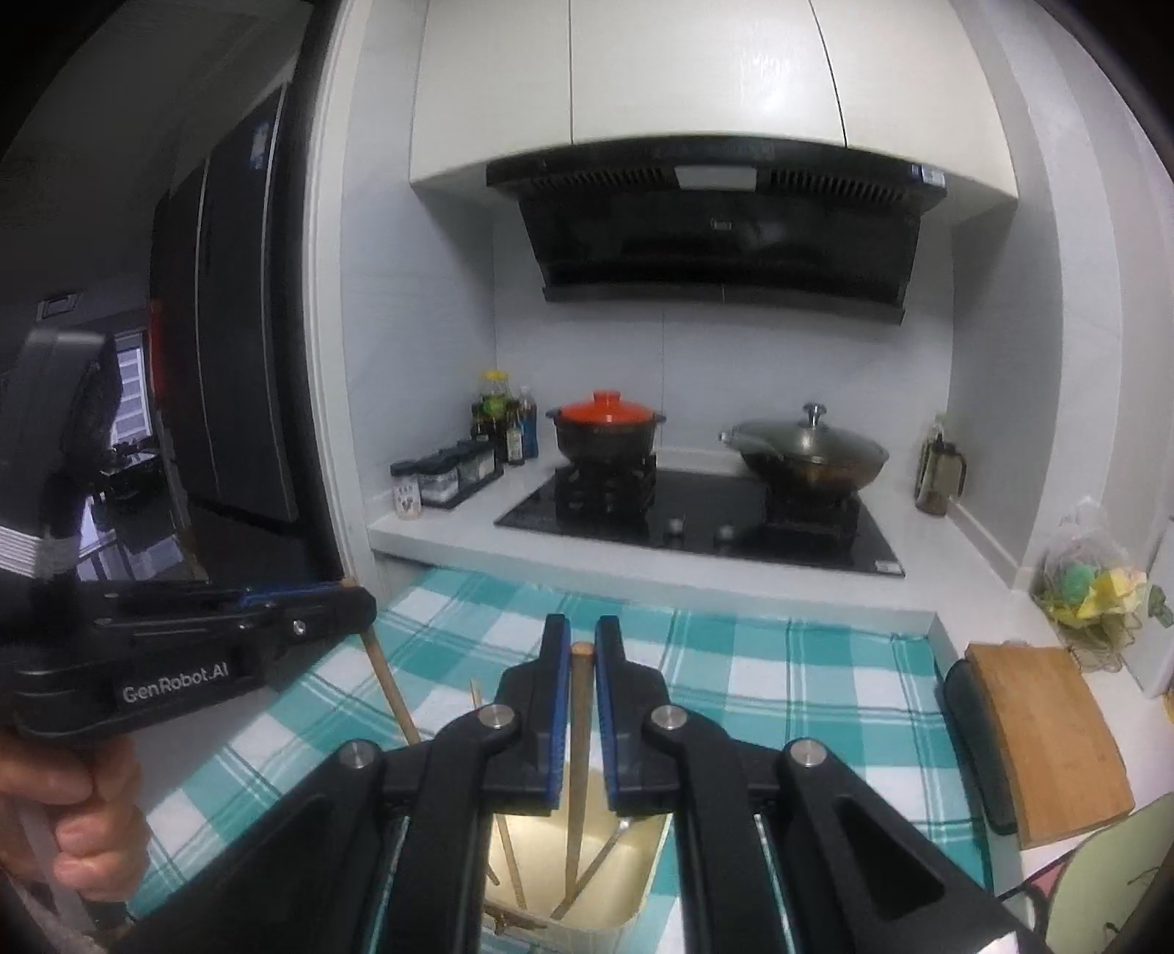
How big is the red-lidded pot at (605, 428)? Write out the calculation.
Actual size ~ 20.2 cm
Edges: (556, 427), (657, 425)
Apparent size = sqrt((657 - 556)**2 + (427 - 425)**2) = 101 px
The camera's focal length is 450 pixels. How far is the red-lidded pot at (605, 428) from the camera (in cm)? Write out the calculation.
Distance = focal length * actual size / apparent size = 450 * 20.2 / 101 = 90.0 cm
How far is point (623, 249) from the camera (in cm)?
87.1
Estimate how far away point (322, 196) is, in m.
0.55
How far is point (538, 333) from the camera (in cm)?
116.1
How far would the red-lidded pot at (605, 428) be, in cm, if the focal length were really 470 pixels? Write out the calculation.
Distance = focal length * actual size / apparent size = 470 * 20.2 / 101 = 94.0 cm
